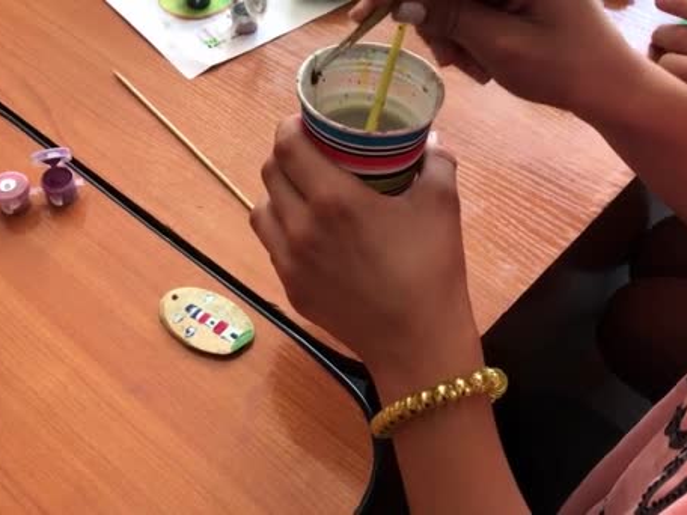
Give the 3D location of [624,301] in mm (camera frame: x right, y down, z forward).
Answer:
(321, 51, 927)

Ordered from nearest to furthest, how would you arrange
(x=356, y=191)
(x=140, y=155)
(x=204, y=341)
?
(x=356, y=191) < (x=204, y=341) < (x=140, y=155)

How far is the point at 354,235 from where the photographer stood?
18.6 inches

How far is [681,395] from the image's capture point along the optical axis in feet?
1.92

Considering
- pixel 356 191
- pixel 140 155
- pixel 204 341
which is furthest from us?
pixel 140 155

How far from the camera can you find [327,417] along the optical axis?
1.81 feet

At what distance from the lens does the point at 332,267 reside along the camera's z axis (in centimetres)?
49

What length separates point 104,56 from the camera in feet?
2.58

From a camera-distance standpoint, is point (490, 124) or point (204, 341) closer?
point (204, 341)

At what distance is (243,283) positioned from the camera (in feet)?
2.02

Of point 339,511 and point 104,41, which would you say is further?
point 104,41

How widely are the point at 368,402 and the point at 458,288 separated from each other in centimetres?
13

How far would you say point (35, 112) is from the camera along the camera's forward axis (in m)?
0.72

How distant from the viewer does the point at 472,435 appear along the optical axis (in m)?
0.49

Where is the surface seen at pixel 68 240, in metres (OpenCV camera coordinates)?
(-0.22, -0.01, 0.62)

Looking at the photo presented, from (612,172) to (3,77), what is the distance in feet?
1.87

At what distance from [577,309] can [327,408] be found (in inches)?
18.9

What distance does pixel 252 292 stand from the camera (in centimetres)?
61

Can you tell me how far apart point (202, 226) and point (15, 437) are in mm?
221

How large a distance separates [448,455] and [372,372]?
0.22 ft

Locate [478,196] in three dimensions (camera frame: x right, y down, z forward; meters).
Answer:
(0.12, -0.05, 0.70)

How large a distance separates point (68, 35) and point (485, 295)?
1.65ft

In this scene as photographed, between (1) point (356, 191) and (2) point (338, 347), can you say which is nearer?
(1) point (356, 191)
